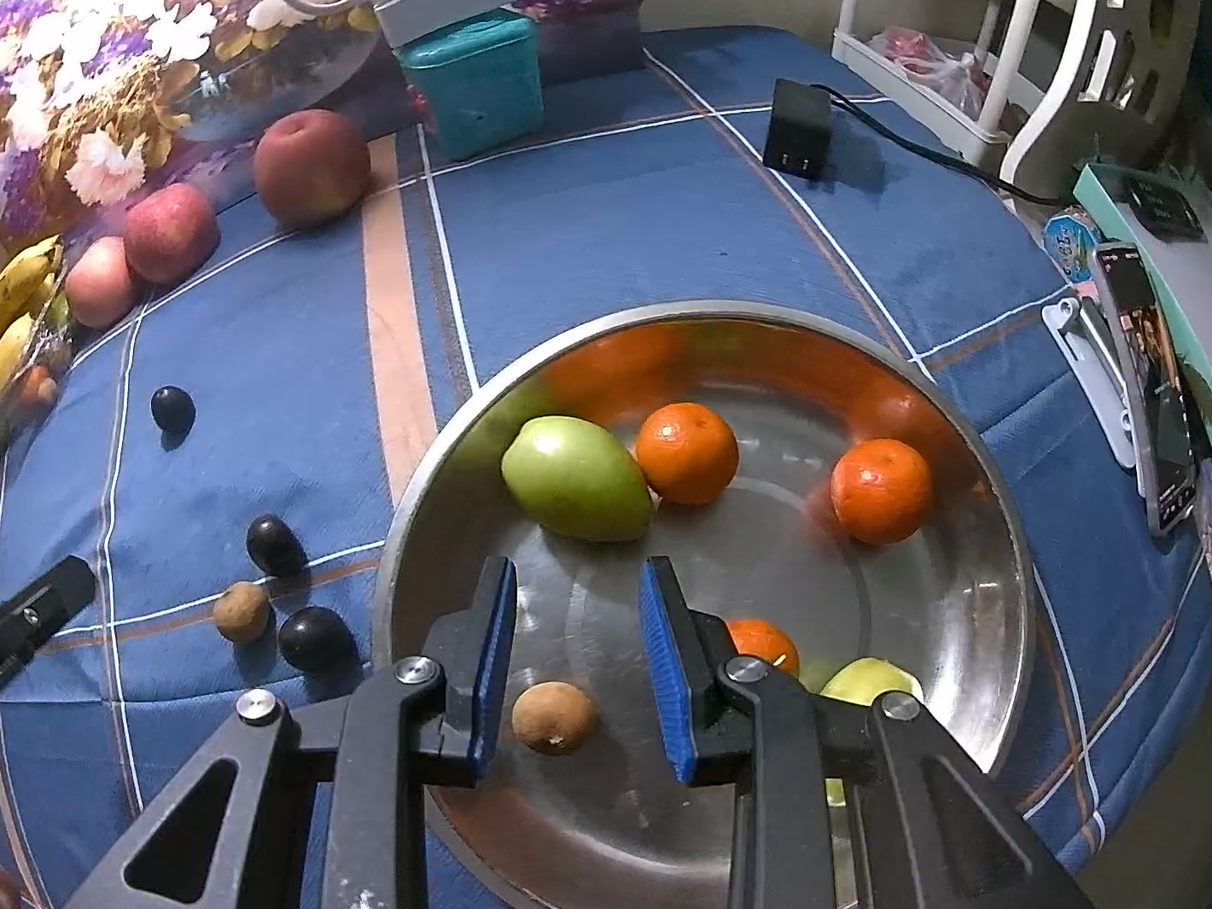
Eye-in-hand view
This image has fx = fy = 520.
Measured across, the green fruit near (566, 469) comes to 0.05 m.
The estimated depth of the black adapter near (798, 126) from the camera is 0.24 m.
